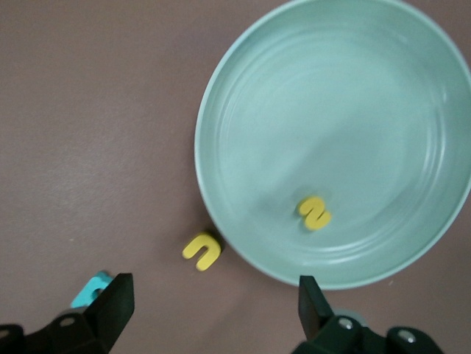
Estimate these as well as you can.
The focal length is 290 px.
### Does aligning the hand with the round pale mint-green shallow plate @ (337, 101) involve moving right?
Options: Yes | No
Yes

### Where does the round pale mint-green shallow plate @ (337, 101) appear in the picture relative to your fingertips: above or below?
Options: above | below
above

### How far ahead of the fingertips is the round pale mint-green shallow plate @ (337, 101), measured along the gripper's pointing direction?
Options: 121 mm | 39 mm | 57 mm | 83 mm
57 mm

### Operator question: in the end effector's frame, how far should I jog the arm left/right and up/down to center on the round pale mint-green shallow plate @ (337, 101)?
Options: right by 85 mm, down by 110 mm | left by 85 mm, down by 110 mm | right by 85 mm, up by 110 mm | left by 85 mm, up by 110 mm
right by 85 mm, up by 110 mm

